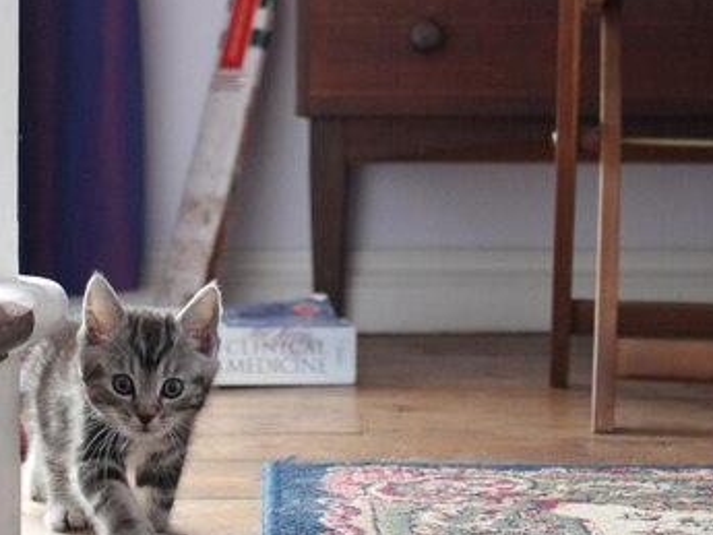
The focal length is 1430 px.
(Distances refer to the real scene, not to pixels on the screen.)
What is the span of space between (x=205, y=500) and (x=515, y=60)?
1.25 m

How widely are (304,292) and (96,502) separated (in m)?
1.68

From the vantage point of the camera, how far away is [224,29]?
2810mm

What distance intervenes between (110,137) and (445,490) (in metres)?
1.46

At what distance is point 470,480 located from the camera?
4.94ft

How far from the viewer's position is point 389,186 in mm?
2944

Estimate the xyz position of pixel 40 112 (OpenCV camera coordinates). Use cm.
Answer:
(-59, -29, 265)

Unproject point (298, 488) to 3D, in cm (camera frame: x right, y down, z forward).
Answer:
(-6, 23, 147)

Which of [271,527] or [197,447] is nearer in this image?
[271,527]

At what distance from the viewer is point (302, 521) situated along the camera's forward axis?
133 centimetres

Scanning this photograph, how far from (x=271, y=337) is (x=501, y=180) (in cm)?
90

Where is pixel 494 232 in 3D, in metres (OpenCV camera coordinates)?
(0.29, -0.07, 2.97)

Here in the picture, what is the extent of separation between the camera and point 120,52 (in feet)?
8.92

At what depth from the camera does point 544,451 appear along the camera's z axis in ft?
5.65

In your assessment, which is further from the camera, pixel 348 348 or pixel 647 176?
pixel 647 176

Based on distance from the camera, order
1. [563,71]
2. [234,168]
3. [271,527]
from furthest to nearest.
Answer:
[234,168], [563,71], [271,527]

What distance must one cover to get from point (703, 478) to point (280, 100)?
156 cm

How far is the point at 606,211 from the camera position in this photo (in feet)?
6.29

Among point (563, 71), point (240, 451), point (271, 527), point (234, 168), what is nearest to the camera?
point (271, 527)

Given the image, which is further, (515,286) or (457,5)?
(515,286)

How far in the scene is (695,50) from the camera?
8.13 ft

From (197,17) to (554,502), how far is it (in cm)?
172

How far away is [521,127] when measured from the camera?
8.28 ft
